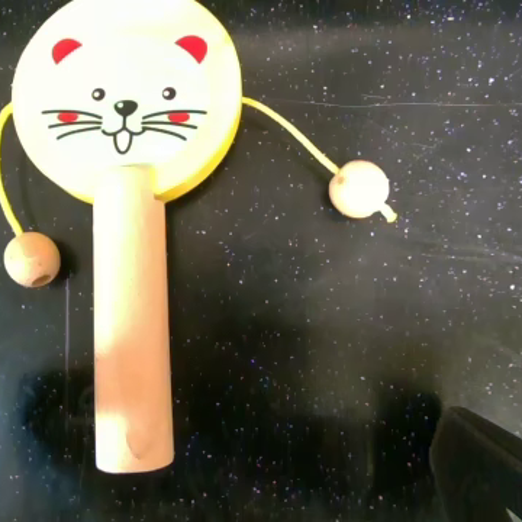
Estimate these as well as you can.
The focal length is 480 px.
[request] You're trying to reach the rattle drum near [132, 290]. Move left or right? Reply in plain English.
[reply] With respect to the fingers, the rattle drum near [132, 290] is located on the left.
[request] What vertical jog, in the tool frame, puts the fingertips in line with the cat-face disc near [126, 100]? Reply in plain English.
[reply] In gripper coordinates, the vertical correction needed to align with the cat-face disc near [126, 100] is 59 mm up.
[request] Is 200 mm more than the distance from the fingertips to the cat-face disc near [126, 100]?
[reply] Yes.
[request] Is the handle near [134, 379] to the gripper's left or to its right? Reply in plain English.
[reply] Relative to my fingers, the handle near [134, 379] is on my left.
